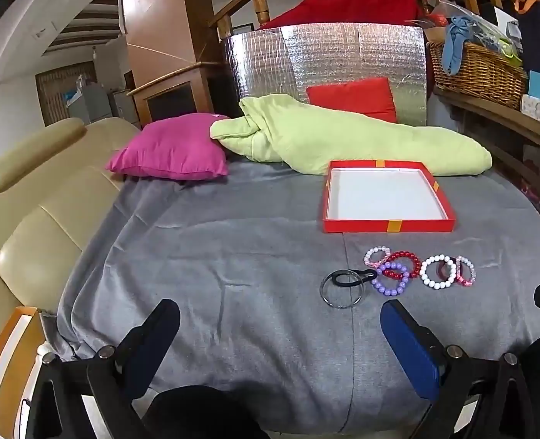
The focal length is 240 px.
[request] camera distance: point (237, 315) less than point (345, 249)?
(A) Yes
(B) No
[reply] A
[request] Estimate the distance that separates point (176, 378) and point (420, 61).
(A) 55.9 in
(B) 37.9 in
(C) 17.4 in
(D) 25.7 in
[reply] A
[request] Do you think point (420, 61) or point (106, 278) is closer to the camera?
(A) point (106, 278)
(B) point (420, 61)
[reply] A
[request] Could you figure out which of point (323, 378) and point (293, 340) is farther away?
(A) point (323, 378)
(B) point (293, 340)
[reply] B
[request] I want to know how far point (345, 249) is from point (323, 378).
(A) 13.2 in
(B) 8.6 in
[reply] B
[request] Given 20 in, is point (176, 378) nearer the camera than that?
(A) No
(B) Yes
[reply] B
